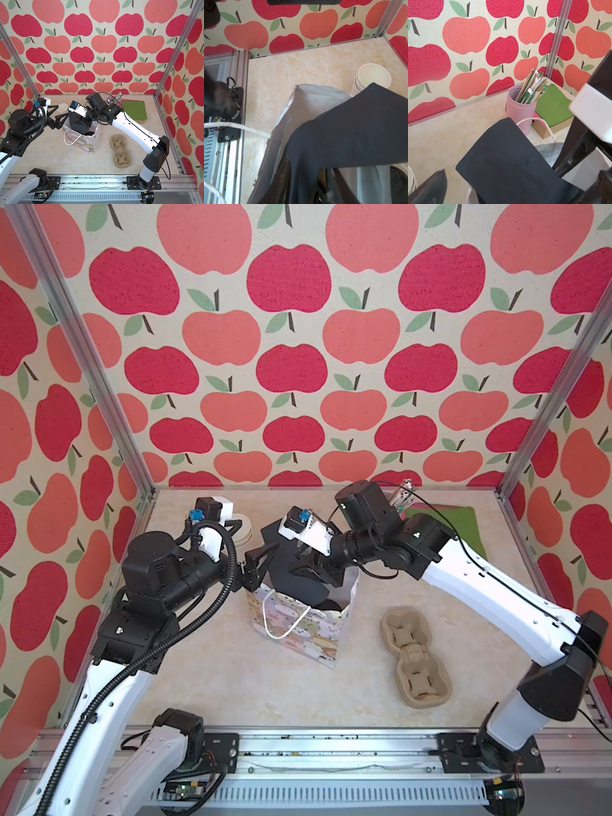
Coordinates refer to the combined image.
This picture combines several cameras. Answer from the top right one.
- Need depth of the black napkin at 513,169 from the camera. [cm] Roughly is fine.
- Roughly 18 centimeters.
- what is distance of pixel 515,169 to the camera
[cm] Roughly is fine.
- Its depth is about 18 centimeters.
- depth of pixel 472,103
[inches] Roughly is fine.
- About 30 inches.
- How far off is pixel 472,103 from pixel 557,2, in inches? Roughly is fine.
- The distance is about 25 inches.
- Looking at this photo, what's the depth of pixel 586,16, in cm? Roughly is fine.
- 73 centimeters or so.
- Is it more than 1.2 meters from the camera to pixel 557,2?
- No
